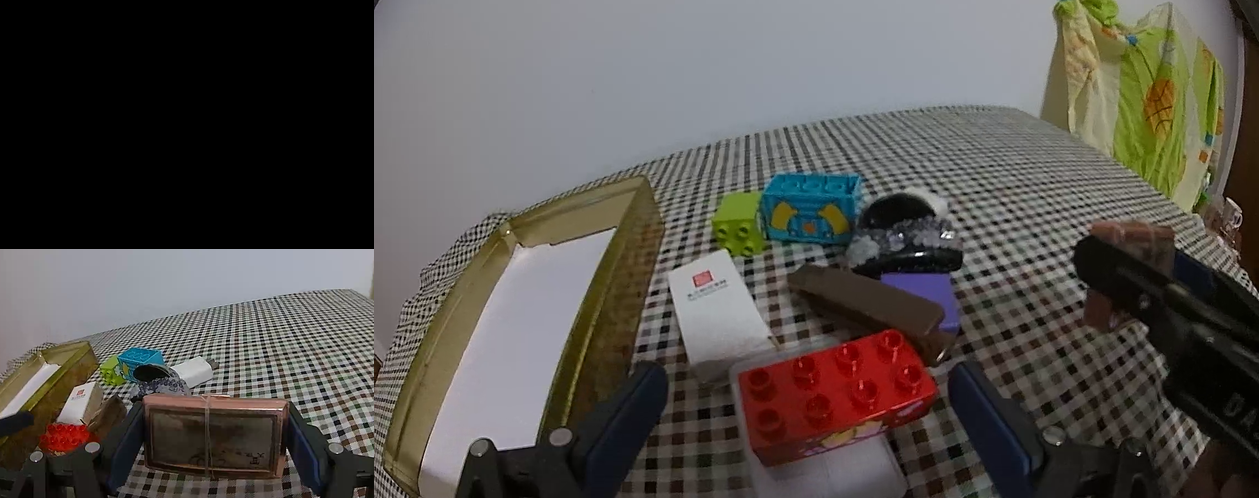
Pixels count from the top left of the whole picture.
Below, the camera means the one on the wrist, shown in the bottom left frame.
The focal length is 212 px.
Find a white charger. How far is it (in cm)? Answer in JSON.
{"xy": [193, 371], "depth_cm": 24.1}
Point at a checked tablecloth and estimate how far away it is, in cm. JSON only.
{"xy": [348, 370], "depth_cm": 21.5}
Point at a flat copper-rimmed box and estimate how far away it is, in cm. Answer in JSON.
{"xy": [214, 437], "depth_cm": 9.3}
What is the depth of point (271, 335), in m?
0.33
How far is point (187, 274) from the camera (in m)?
0.47
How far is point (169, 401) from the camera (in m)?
0.10
